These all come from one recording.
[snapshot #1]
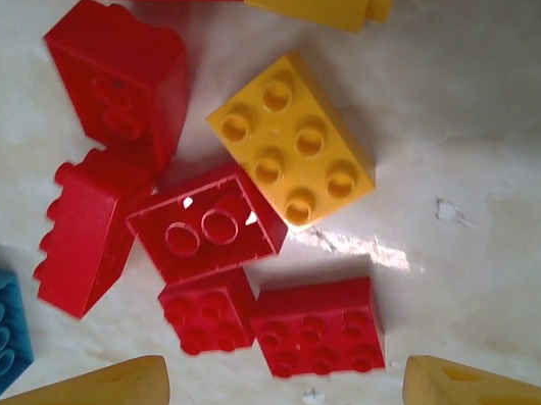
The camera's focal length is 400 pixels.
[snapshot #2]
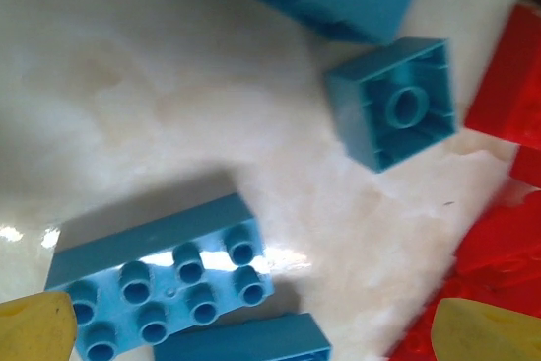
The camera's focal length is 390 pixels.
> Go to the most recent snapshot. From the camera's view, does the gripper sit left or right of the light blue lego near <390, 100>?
left
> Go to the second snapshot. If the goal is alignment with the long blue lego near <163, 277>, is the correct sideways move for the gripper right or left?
left
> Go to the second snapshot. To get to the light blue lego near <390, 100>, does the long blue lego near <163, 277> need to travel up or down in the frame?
up
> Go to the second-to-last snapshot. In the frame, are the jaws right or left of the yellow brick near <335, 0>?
left
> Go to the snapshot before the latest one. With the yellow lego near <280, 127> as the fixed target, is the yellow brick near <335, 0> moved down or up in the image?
down
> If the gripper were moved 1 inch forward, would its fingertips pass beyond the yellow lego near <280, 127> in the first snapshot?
No
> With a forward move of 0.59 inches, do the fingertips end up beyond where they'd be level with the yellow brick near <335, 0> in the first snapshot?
No
